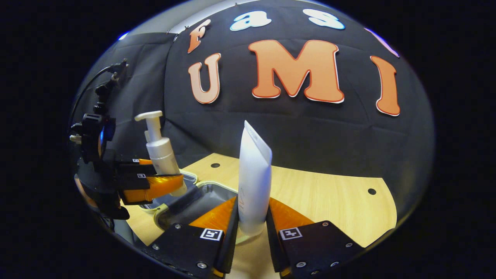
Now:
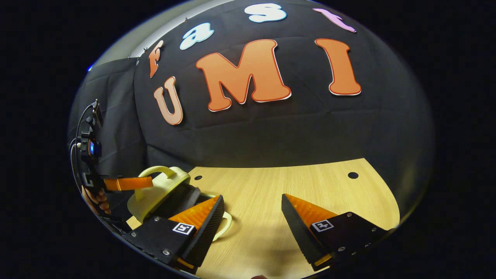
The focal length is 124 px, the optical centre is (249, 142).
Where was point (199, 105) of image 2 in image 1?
[241, 88]
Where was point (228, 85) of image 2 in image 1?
[281, 74]
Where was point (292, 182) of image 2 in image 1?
[318, 188]
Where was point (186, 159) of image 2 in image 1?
[206, 142]
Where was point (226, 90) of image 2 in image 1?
[279, 78]
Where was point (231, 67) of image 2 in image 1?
[289, 57]
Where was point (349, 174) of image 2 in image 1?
[369, 190]
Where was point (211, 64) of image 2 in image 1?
[267, 49]
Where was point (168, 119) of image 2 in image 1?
[198, 96]
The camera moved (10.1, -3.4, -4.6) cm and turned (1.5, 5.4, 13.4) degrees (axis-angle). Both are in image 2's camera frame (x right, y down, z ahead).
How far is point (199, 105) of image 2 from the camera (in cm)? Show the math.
In image 1: (241, 88)
Lens distortion: too large to triangulate
Depth ≈ 54.1 cm
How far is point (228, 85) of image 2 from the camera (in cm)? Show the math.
In image 1: (281, 74)
Lens distortion: too large to triangulate
Depth ≈ 45.3 cm
